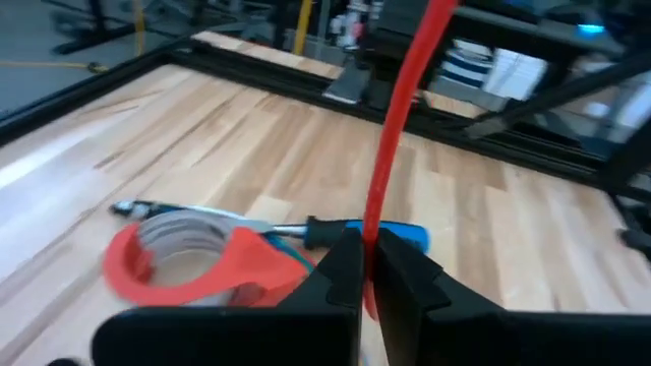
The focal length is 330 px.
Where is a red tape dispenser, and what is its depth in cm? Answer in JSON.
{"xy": [254, 275], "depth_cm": 21.7}
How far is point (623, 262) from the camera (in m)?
0.38
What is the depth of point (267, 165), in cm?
40.1
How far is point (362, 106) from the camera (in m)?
0.52
